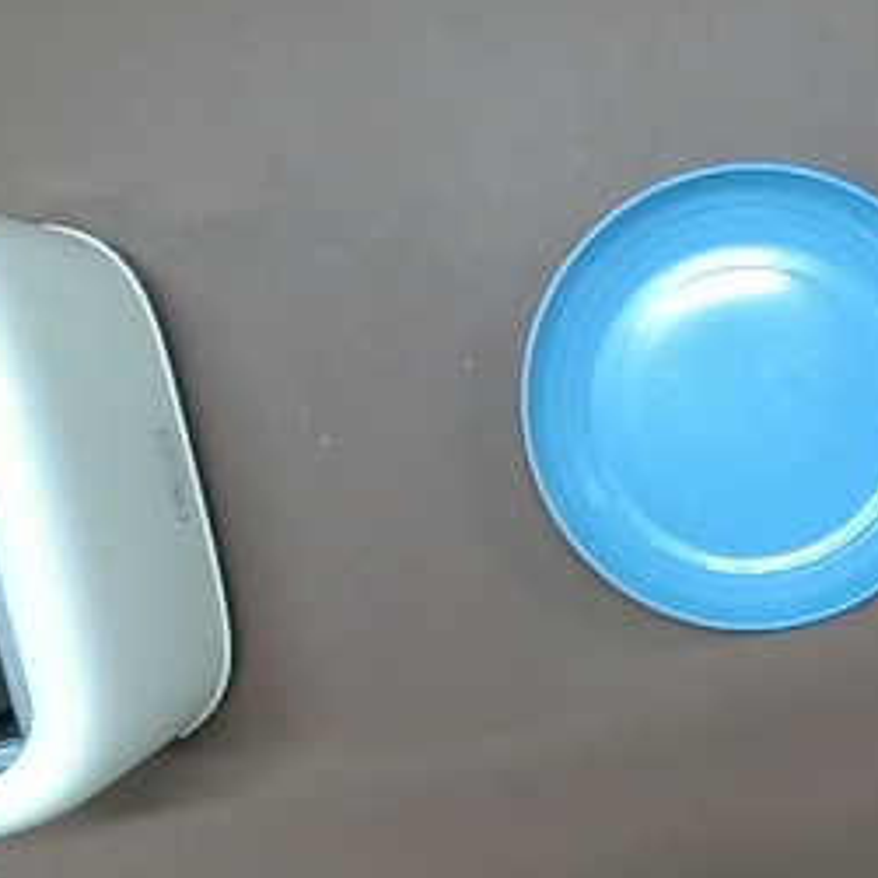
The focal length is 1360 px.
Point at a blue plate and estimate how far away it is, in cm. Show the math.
Location: (750, 372)
Edge pixels: (752, 166), (752, 627)
Span in the image = 627 - 166 = 461 px
True span ≈ 19.9 cm
Distance from the camera = focal length × true span / span in the image = 1360 × 19.9 / 461 = 58.7 cm
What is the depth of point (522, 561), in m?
0.617
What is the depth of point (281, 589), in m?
0.619
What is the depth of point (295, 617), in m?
0.621
